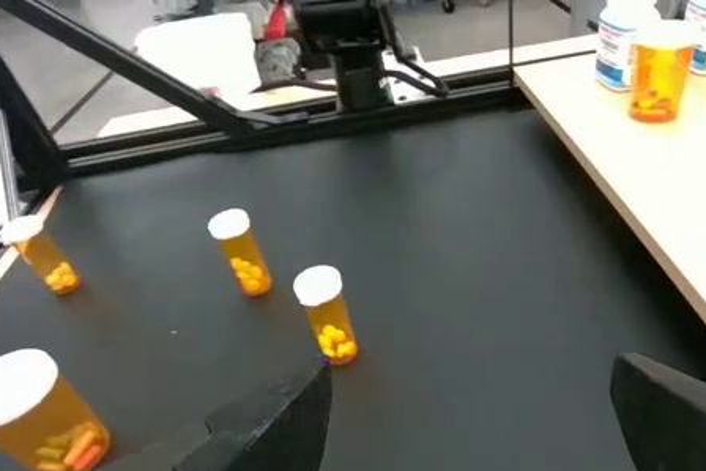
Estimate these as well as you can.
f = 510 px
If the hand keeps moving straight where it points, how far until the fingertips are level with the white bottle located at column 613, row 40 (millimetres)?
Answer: Roughly 387 mm.
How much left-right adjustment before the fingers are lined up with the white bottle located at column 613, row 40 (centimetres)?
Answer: 15.5 cm to the right, approximately.
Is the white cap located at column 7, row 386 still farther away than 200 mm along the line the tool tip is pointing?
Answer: no
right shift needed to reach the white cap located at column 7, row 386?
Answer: no
